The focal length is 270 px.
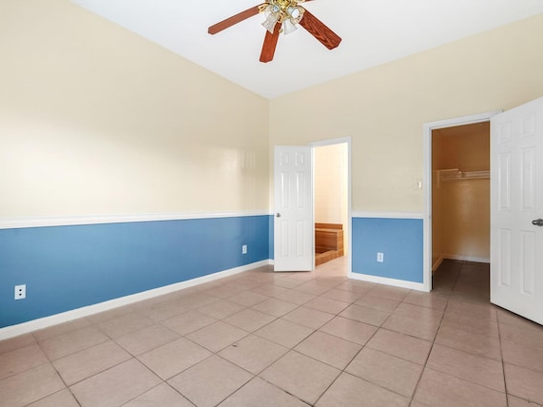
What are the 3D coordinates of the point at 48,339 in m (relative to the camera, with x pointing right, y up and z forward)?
(-1.80, -1.09, 2.07)

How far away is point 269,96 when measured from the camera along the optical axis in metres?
4.61

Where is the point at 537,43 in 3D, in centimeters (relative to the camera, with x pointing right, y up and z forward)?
(260, 157, 273)

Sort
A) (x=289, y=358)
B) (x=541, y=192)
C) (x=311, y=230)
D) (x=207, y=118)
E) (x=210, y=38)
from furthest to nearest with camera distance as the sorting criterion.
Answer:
(x=311, y=230) > (x=207, y=118) > (x=210, y=38) > (x=541, y=192) > (x=289, y=358)

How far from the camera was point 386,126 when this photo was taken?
3589 mm

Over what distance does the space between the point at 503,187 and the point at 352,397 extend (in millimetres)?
2583

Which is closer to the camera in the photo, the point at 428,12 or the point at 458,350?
the point at 458,350

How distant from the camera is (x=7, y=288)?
81.3 inches

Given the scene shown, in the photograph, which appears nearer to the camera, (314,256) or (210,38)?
(210,38)

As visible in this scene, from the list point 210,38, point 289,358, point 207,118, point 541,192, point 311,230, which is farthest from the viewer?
point 311,230

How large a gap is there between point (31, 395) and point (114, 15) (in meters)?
3.19

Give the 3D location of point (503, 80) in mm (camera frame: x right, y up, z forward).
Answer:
(2412, 1285, 2887)

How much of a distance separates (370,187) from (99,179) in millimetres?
3280

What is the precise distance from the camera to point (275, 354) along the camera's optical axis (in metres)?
1.92

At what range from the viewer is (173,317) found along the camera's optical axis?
251 cm

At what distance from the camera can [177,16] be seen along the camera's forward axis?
2.63 m

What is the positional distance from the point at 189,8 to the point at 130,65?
89cm

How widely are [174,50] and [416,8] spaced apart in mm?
2642

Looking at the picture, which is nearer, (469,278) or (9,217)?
(9,217)

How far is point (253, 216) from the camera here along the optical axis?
14.3 feet

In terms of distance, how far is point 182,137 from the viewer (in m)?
3.32

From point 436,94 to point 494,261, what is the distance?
197 centimetres

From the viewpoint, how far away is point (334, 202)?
585 centimetres
